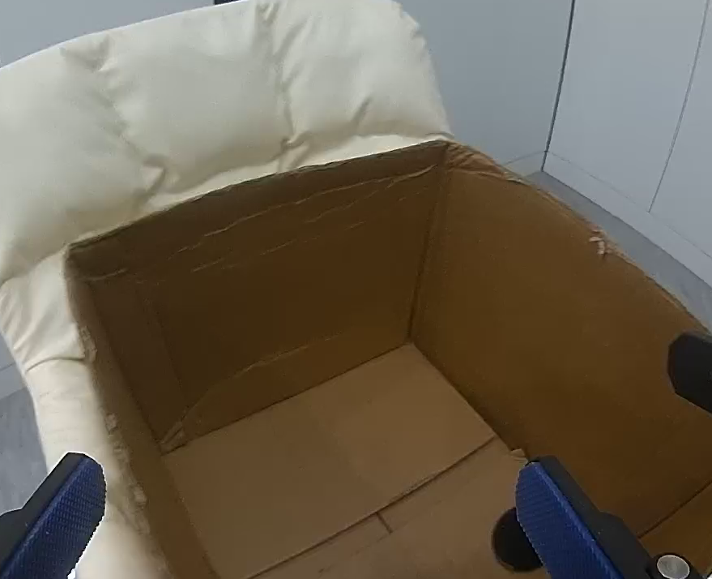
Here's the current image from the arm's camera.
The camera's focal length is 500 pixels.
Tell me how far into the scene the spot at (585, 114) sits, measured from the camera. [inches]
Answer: Roughly 56.1 in
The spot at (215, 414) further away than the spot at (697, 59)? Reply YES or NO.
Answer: NO
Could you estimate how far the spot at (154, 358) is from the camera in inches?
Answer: Roughly 12.7 in
